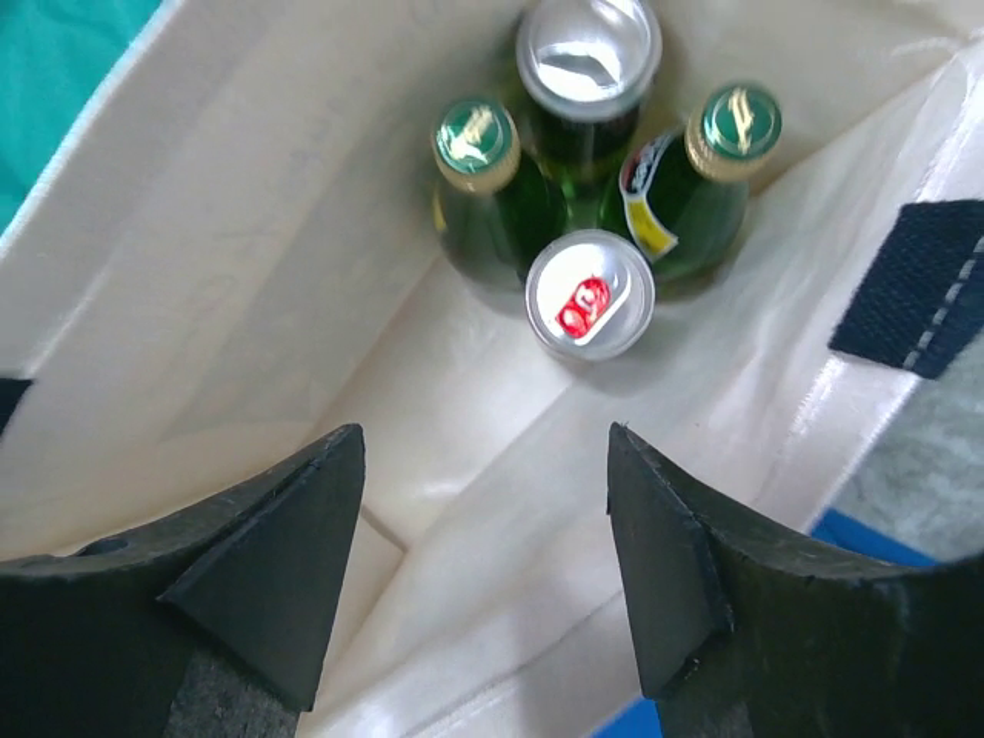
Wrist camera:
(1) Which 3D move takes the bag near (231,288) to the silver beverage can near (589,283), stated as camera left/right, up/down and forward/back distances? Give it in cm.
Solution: 13.3 cm right, 0.5 cm up, 2.7 cm forward
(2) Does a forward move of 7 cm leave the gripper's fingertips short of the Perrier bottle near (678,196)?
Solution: yep
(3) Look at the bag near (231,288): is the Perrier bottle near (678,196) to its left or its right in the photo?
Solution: right
